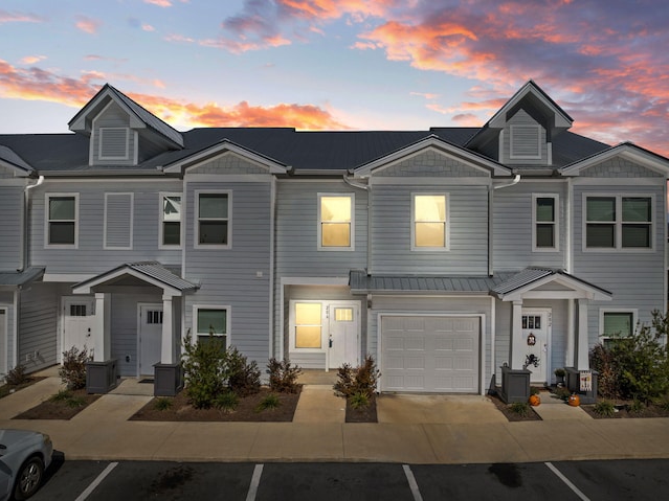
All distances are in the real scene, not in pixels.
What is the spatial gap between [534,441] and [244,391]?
7.70 m

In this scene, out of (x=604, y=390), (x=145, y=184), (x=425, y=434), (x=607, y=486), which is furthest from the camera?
(x=145, y=184)

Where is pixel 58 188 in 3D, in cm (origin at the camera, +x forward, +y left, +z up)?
(1415, 962, 215)

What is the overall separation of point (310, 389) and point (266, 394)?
1419 millimetres

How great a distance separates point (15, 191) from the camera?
14.0m

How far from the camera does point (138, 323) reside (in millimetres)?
14310

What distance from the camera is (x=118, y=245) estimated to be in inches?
554

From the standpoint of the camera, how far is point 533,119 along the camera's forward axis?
548 inches

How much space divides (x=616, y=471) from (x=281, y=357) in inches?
359

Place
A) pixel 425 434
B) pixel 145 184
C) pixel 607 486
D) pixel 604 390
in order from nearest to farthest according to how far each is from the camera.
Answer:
pixel 607 486
pixel 425 434
pixel 604 390
pixel 145 184

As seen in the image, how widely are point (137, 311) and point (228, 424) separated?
631 centimetres

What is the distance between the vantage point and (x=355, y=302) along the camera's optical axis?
14.6m

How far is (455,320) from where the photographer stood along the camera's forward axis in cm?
1256

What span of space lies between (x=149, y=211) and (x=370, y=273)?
7.88 meters

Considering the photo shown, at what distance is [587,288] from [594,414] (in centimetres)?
342

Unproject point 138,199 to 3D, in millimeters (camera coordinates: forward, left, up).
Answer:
(14076, 6777, 1774)

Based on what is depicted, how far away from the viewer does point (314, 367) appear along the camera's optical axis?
14655 millimetres

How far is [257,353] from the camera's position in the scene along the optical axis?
42.6 feet

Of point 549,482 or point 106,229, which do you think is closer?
point 549,482

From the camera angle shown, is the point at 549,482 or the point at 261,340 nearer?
the point at 549,482

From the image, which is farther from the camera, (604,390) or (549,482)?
(604,390)

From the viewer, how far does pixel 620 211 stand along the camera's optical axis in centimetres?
1305

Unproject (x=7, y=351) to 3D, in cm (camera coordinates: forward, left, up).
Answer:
(1362, 1095, -340)
